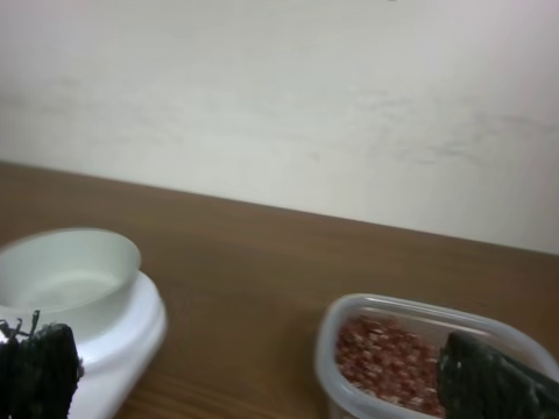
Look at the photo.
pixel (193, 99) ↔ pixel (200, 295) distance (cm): 34.6
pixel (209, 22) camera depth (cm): 56.3
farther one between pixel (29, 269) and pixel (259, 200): pixel (259, 200)
